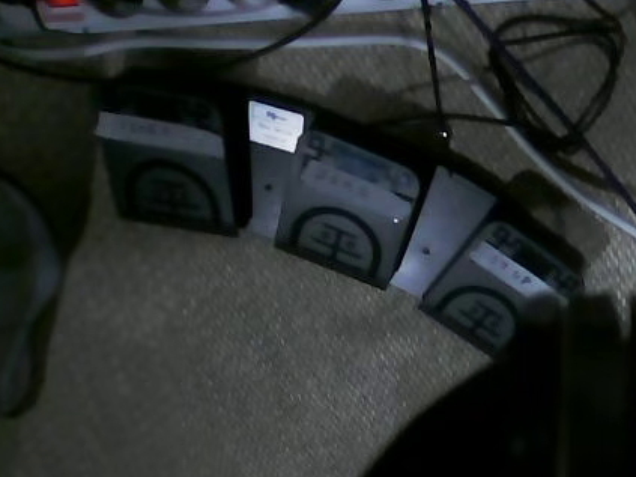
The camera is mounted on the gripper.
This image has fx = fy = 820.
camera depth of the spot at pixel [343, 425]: 70.2 cm
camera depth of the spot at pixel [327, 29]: 57.8 cm
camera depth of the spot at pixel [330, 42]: 58.2 cm
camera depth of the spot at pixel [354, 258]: 60.7 cm
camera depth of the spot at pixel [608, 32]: 52.3 cm
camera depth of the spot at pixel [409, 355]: 65.2 cm
